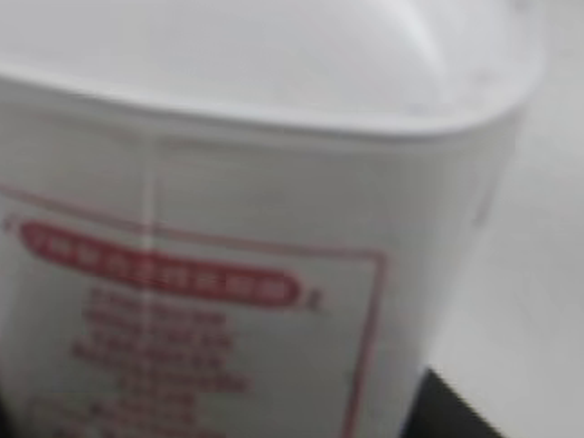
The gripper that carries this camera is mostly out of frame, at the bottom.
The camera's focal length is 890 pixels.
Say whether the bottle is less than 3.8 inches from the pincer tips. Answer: Yes.
